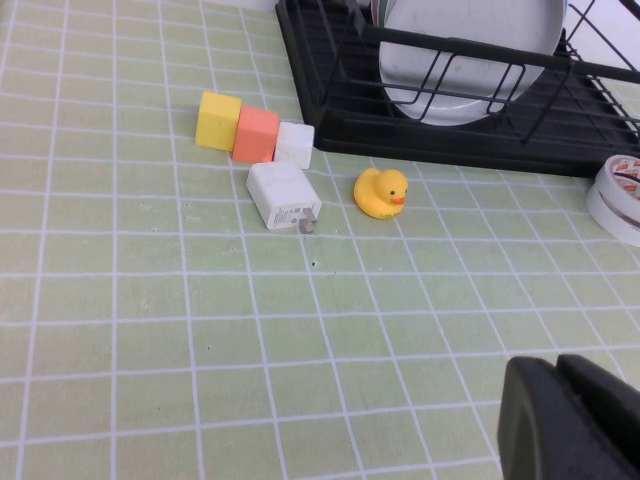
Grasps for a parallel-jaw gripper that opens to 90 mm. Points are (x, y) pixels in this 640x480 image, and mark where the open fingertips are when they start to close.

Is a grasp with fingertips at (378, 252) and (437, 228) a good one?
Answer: No

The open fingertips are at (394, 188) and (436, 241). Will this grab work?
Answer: No

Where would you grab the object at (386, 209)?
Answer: [[345, 173], [412, 221]]

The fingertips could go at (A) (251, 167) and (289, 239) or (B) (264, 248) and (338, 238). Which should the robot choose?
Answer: A

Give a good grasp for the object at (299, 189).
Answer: [[230, 195], [315, 187]]

